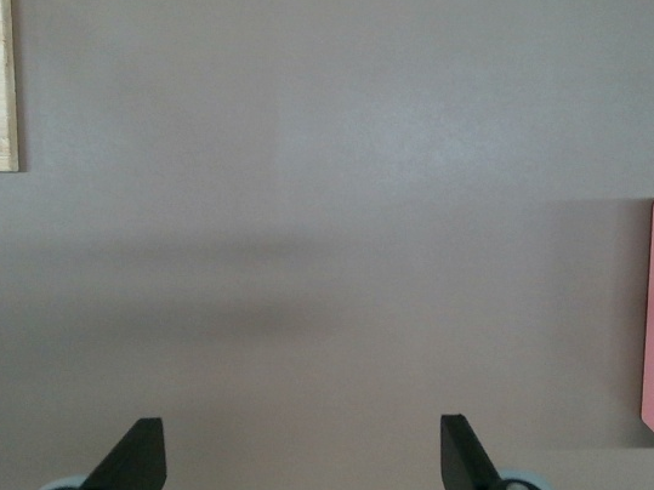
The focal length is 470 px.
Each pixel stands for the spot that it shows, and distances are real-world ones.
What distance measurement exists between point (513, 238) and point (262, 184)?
324 mm

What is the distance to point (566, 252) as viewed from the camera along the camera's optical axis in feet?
1.933

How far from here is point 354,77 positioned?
1.868ft

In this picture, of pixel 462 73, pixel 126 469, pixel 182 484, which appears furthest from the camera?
pixel 182 484

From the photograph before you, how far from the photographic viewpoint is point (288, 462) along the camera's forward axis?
2.102 feet

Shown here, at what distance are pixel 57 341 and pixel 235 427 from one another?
0.265 m

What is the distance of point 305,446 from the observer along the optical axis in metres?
0.637

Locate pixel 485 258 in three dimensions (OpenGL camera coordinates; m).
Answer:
(0.203, -0.018, -0.594)

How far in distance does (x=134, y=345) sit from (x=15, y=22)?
42.4 cm

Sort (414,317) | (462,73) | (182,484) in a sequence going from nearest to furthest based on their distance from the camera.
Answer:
1. (462,73)
2. (414,317)
3. (182,484)

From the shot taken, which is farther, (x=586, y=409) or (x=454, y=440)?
(x=586, y=409)

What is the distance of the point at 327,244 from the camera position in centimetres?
59.8

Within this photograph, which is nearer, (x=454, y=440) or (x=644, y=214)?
(x=454, y=440)

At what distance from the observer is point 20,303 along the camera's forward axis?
62.2 cm

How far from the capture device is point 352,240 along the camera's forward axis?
1.958ft

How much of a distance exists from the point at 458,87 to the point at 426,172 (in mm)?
108

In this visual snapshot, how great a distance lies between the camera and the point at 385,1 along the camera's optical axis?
0.557 metres

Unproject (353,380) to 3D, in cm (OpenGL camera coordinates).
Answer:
(3.6, -18.0, -62.1)

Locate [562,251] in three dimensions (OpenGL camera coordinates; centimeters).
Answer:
(29.9, -0.9, -58.9)

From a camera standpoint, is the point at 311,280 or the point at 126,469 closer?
the point at 126,469

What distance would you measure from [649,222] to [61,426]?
0.824 m

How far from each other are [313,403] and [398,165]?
0.332 metres

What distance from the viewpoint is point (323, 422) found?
631 millimetres
